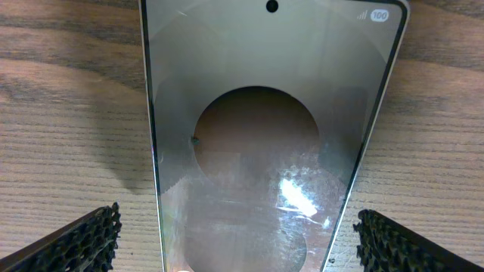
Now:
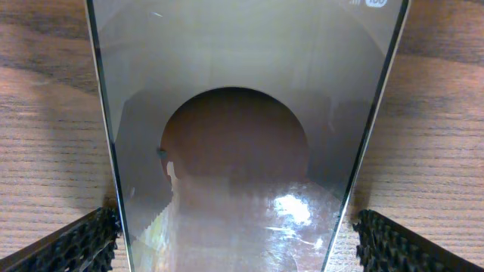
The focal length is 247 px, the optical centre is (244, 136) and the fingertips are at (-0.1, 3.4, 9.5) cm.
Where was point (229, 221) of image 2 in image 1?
[248, 201]
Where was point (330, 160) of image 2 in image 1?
[337, 150]
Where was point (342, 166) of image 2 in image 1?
[348, 156]
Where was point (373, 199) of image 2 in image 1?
[375, 186]
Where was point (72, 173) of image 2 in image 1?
[115, 157]
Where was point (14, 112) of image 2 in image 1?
[72, 105]
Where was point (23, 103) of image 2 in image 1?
[79, 96]
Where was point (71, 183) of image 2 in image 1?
[114, 166]
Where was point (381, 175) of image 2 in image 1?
[383, 165]
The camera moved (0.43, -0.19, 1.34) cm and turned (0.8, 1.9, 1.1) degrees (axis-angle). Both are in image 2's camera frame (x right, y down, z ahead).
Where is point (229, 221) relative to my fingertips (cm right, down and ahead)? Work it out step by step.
In image 1: (248, 201)
Lens distortion: small, but the parallax is too slight for a reliable depth
Depth by eye: about 9.2 cm
Right of the camera = (x - centre x) * depth / focal length = (229 - 244) * 9.2 / 247 = -0.6 cm
Down from the camera = (y - centre y) * depth / focal length = (221 - 136) * 9.2 / 247 = 3.2 cm
Offset = (right, down, depth) - fingertips = (-0.6, 3.2, 9.2) - (-0.1, 3.4, 9.5) = (-0.5, -0.2, -0.3) cm
Between the fingers? yes
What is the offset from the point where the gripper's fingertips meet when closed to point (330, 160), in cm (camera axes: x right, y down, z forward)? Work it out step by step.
In image 1: (337, 150)
Lens distortion: small
Without the rotation = (337, 150) rotated by (-0.8, -1.9, -1.1) degrees = (328, 152)
Disparity in y = 152 - 160 = -8 px, too small to triangulate
Depth by eye: about 8.3 cm
Right of the camera = (x - centre x) * depth / focal length = (330 - 244) * 8.3 / 247 = 2.9 cm
Down from the camera = (y - centre y) * depth / focal length = (160 - 136) * 8.3 / 247 = 0.8 cm
Offset = (right, down, depth) - fingertips = (2.9, 0.8, 8.3) - (-0.1, 3.4, 9.5) = (3.0, -2.6, -1.2) cm
Between the fingers? no
